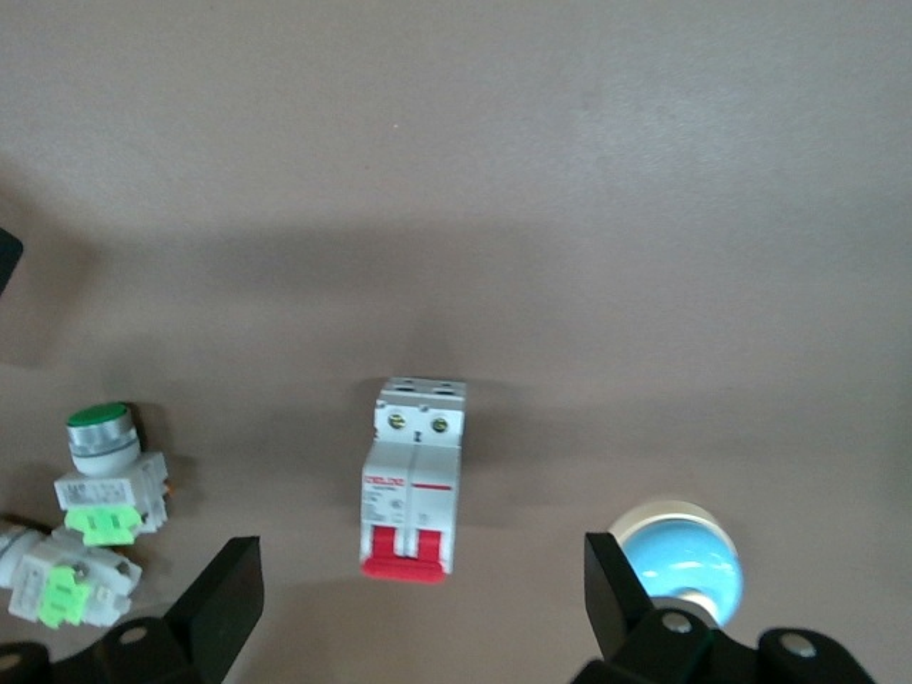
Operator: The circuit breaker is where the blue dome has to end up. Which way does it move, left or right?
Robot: Left.
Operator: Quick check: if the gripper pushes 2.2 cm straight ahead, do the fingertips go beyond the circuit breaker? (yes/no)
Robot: No.
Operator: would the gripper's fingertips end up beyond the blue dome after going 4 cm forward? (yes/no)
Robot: No.
